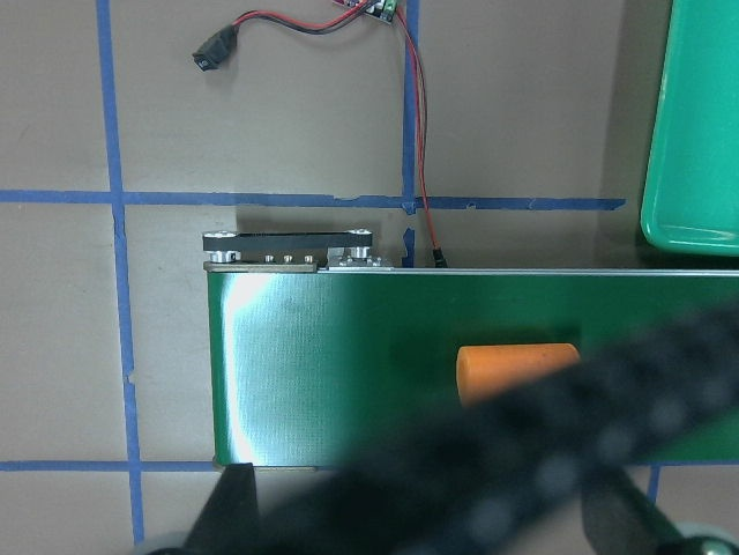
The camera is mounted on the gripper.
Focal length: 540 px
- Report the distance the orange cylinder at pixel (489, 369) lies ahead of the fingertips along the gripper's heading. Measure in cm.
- 21.4 centimeters
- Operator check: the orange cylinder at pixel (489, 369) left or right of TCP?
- Right
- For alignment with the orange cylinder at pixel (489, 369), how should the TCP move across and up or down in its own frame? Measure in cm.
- Right by 6.7 centimeters / down by 3.0 centimeters
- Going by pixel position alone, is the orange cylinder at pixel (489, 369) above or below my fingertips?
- Above
